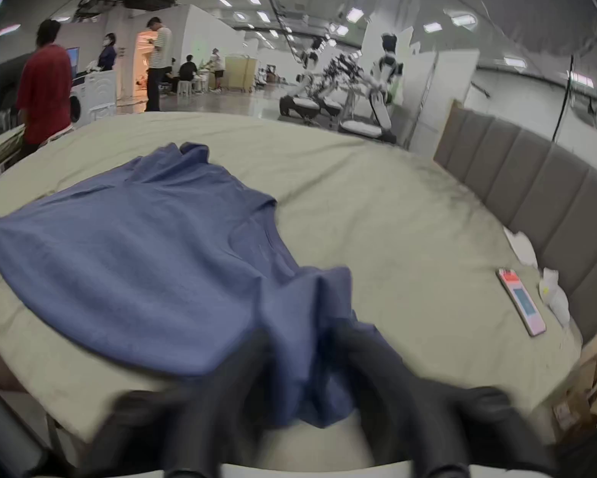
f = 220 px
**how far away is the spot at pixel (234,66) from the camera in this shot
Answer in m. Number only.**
5.660

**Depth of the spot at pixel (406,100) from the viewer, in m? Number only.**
2.938

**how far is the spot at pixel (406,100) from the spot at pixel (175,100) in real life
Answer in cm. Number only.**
534.3

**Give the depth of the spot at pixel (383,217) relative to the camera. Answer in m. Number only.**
0.395

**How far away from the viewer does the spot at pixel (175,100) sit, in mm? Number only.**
4233

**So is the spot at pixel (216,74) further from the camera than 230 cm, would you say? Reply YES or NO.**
YES

